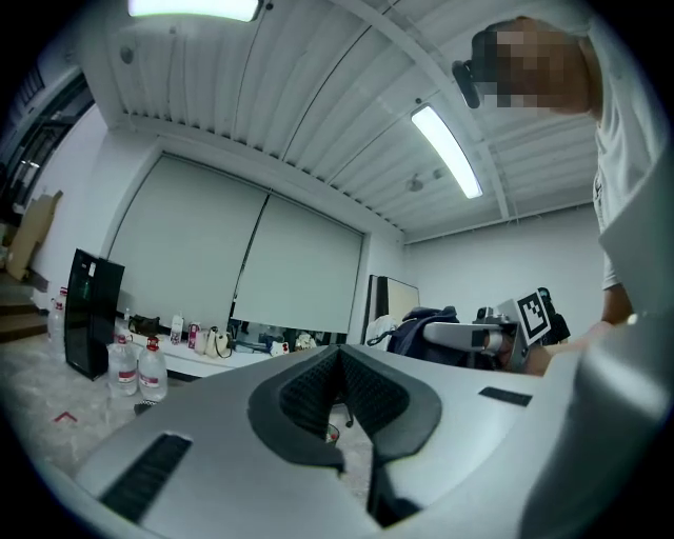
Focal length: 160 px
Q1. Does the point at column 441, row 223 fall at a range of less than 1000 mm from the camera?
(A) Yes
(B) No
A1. (B) No

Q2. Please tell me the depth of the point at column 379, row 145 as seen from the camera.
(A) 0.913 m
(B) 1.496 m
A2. (B) 1.496 m

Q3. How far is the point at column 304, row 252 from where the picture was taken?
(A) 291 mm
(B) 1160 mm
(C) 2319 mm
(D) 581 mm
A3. (C) 2319 mm

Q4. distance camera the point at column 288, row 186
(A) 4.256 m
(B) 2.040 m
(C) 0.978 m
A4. (B) 2.040 m

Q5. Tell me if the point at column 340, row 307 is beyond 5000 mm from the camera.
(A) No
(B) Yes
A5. (A) No

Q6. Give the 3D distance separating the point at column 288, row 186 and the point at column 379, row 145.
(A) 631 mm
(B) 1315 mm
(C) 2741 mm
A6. (B) 1315 mm

